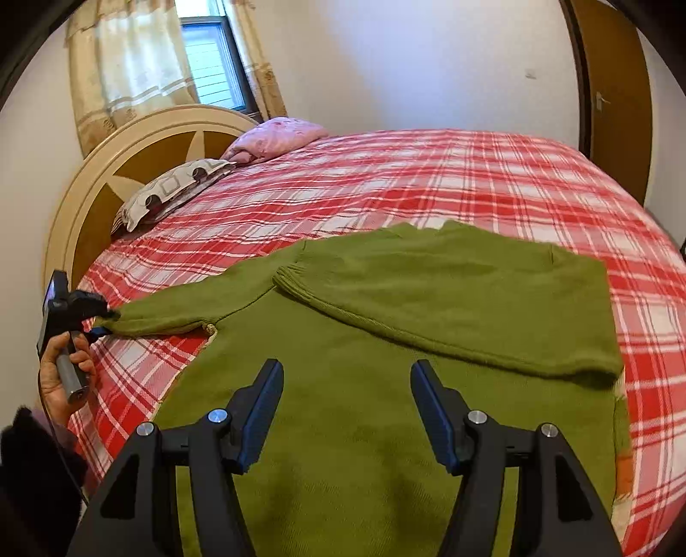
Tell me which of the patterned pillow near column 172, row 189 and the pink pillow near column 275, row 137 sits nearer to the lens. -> patterned pillow
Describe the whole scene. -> This is a bedroom where a green long-sleeved garment is spread out on a bed with a red and white plaid cover, partly folded over. Two black gripper fingers reach in from the bottom, and a hand at the left holds a dark handheld device by the end of a sleeve. Behind the bed are pillows, a curtained window and a brown door.
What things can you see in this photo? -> There is a bed with a plaid cover, a green garment, pillows, a curved headboard, curtains, a window, a door, and a hand holding a dark device.
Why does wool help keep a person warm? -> Its fibers trap pockets of air, which slow the loss of body heat.
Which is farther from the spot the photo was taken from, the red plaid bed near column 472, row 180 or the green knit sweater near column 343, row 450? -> red plaid bed
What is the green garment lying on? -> The plaid bed cover
